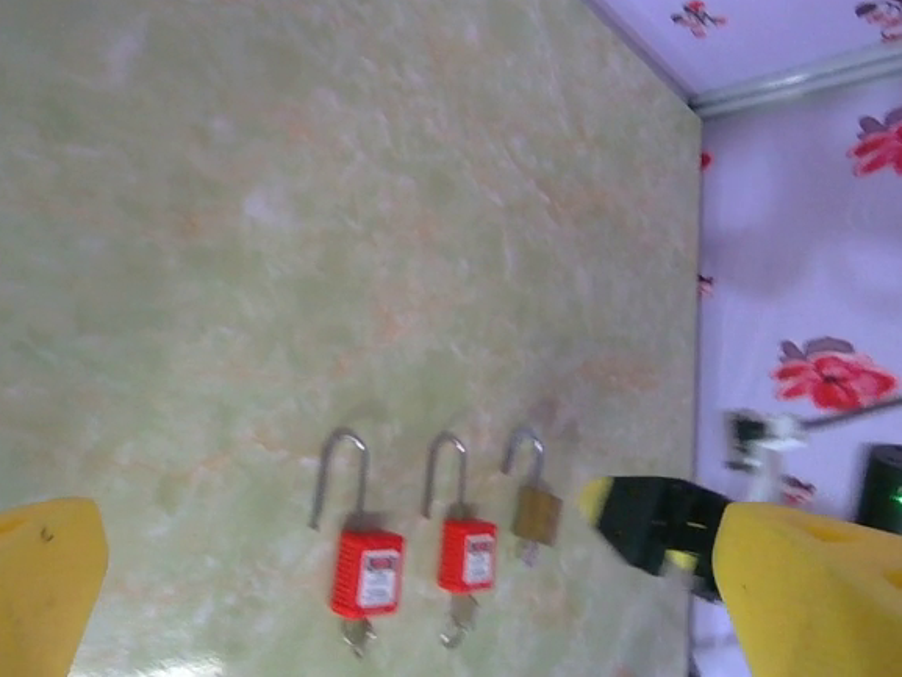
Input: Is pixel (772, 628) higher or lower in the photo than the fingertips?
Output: Pixel (772, 628) is lower in the photo.
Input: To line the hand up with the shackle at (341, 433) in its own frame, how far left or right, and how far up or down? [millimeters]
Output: The sideways and vertical offset from the gripper's axis to the shackle at (341, 433) is 42 mm to the left and 182 mm down.
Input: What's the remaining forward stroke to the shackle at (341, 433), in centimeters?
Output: About 22 cm along the axis.
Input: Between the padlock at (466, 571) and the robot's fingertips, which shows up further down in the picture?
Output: In the picture, the padlock at (466, 571) appears further down.
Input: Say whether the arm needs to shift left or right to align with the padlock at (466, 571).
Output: Right, I think.
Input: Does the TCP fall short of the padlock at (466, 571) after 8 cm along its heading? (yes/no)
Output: Yes
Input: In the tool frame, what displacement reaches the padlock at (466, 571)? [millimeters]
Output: You'd move 39 mm to the right, 293 mm down and 208 mm forward.
